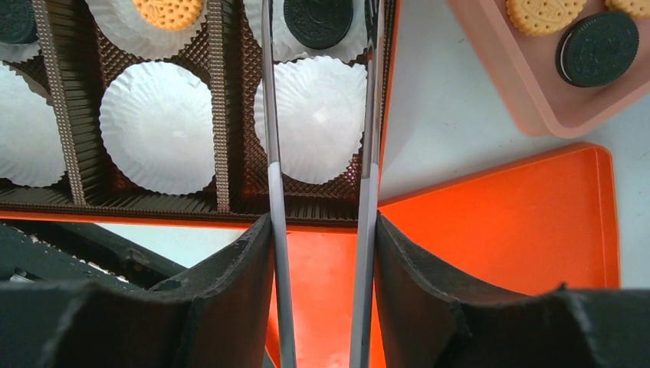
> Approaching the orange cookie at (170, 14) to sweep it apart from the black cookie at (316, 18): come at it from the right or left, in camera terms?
right
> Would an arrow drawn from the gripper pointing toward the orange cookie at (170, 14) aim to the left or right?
left
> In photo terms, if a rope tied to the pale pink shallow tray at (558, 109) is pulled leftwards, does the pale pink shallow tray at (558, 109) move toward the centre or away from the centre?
toward the centre
